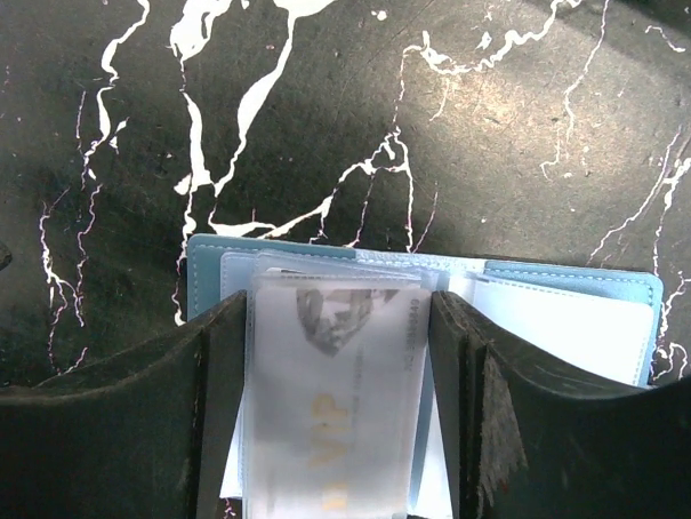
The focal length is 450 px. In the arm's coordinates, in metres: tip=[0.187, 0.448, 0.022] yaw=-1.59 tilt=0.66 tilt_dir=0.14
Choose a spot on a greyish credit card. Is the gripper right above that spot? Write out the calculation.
Greyish credit card: pixel (336, 361)
Where the gripper would land: (342, 299)
Gap right in the picture ≈ 0.000 m
Gap up in the picture ≈ -0.016 m
Picture right, in the arm's axes = (cos(yaw), sin(yaw)) = (cos(-1.59), sin(-1.59)) = (-0.019, -1.000)
Picture up, in the arm's axes = (-sin(yaw), cos(yaw)) = (1.000, -0.019)
Move = gap right × picture right + gap up × picture up = 0.000 × (-0.019, -1.000) + (-0.016) × (1.000, -0.019) = (-0.016, 0.000) m
Goal = tip + move = (0.187, 0.448) + (-0.016, 0.000) = (0.171, 0.448) m
Length of the move = √((-0.016)² + 0.000²) = 0.016 m
Lined up (within 0.02 m)? 0.016 < 0.02, so yes
